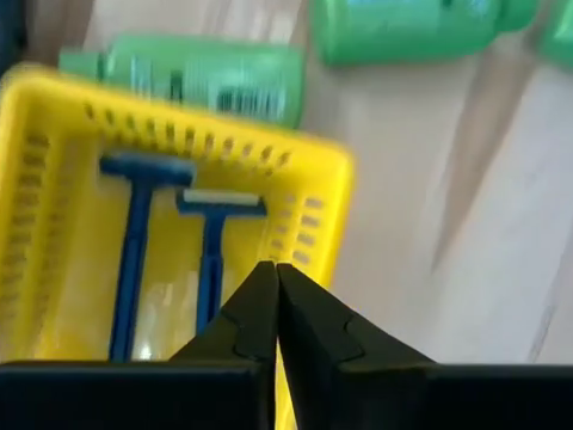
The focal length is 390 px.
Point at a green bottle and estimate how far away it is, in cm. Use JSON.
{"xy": [367, 30], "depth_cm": 16.1}
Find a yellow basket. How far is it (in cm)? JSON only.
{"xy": [42, 272], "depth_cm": 15.7}
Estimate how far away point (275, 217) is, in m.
0.18
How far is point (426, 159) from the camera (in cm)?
19.6
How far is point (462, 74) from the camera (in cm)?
19.4
